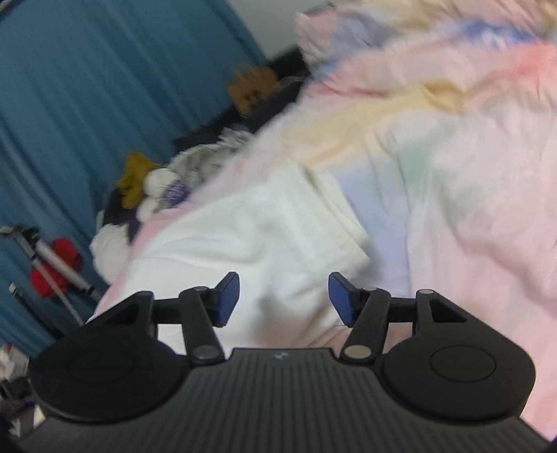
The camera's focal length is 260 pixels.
further back: the spot at pixel (394, 199) or the spot at pixel (101, 116):
the spot at pixel (101, 116)
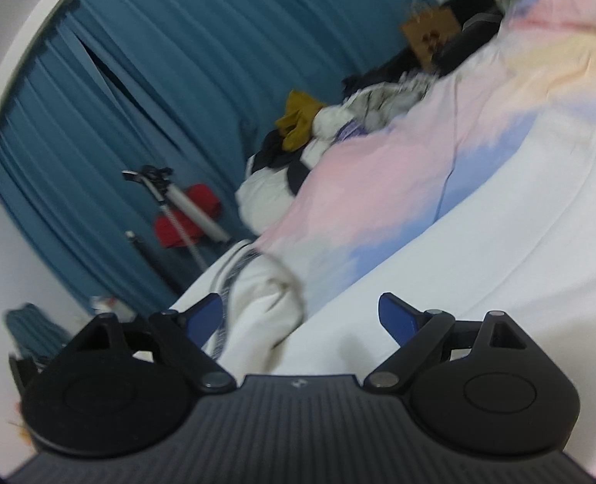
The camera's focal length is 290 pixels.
further back: the spot at pixel (106, 272) or the spot at pixel (245, 126):
the spot at pixel (106, 272)
